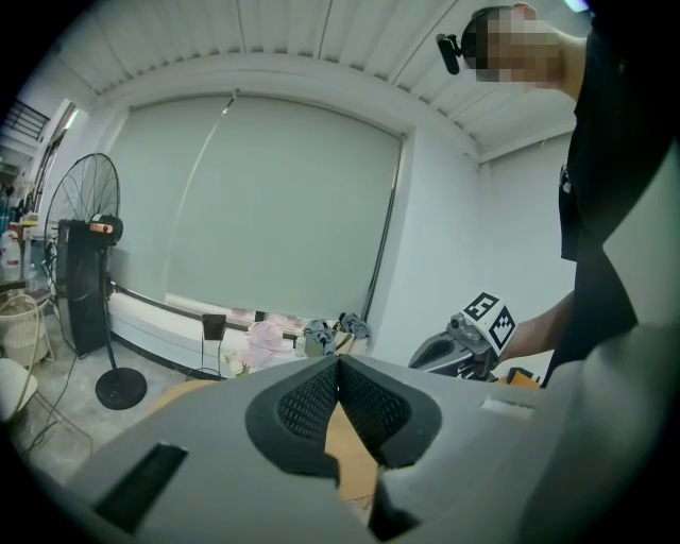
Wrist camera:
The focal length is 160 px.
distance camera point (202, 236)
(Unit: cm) 106.7
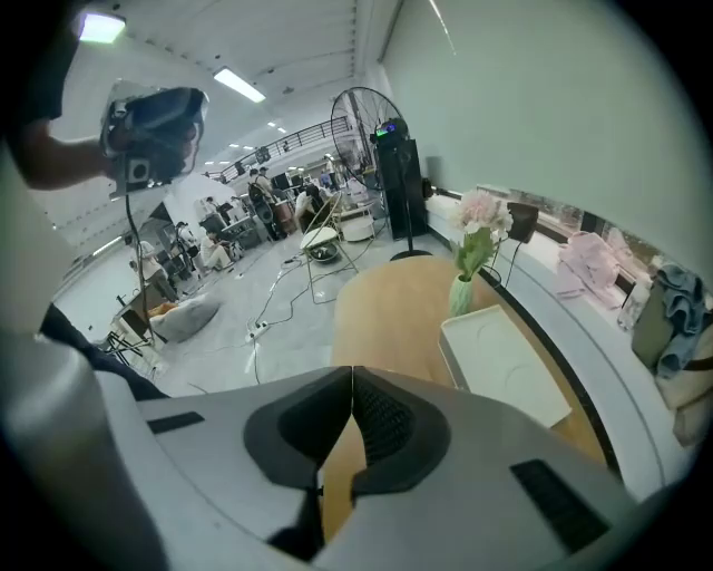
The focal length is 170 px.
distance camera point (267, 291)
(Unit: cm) 183.4
